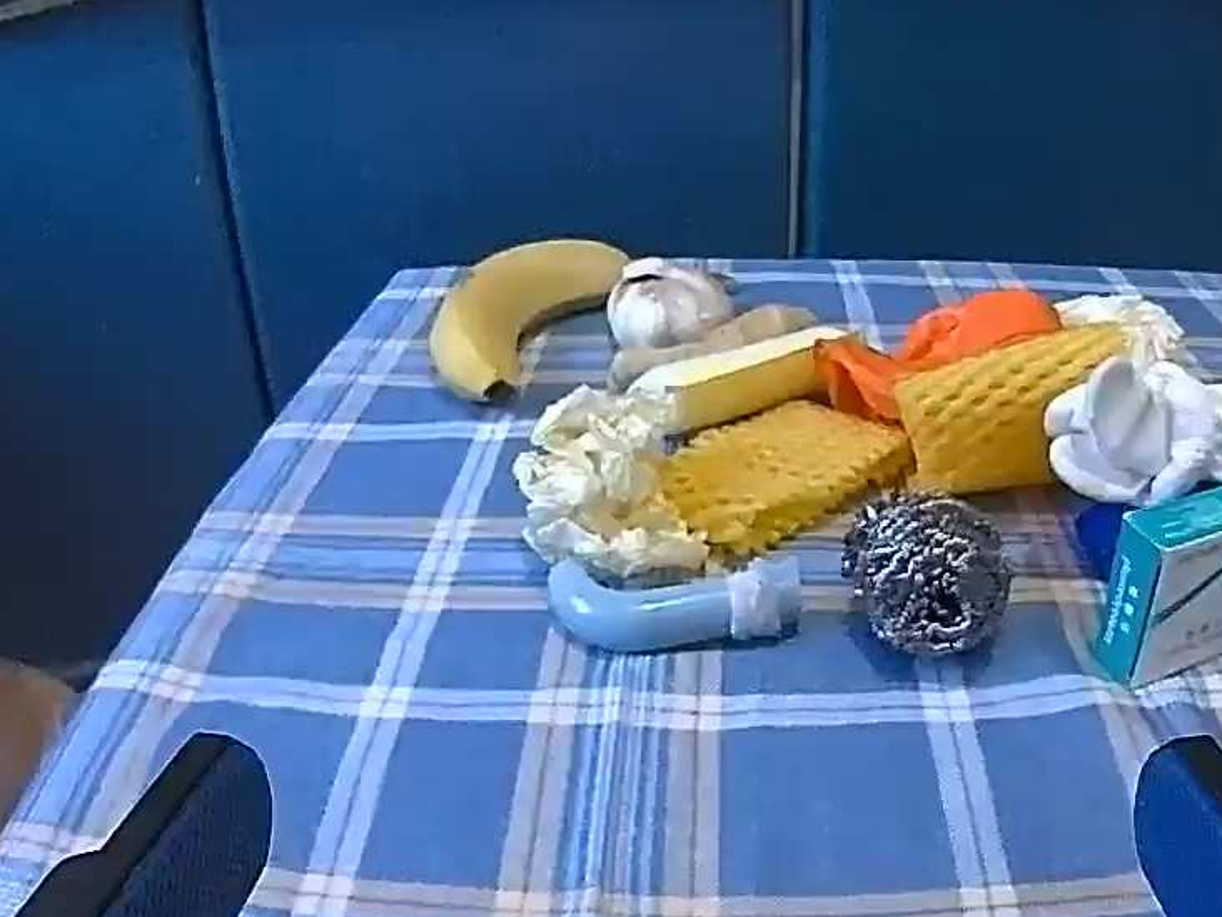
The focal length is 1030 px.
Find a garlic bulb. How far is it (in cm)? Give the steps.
Location: (665, 303)
Endpoints: (608, 306), (731, 294)
Size in the image = sqrt((731 - 608)^2 + (306 - 294)^2) = 124 px
Real size: about 5.4 cm
Depth = focal length * real size / size in the image = 1030 * 5.4 / 124 = 44.9 cm
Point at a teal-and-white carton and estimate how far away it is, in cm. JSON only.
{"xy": [1221, 567], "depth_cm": 25.7}
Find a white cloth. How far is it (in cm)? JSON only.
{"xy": [1137, 430], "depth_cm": 29.1}
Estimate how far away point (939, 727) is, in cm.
26.0
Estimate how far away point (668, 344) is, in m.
0.438
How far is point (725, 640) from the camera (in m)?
0.292
